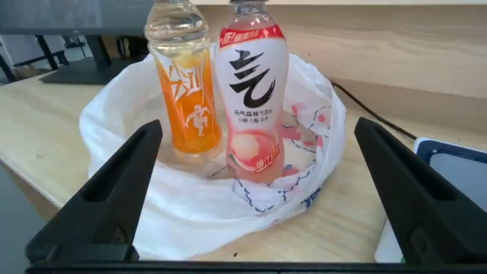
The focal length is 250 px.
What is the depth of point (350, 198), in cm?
27.0
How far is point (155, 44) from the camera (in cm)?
25.6
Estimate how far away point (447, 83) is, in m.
0.452
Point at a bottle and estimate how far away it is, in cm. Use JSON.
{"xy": [253, 56], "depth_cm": 19.5}
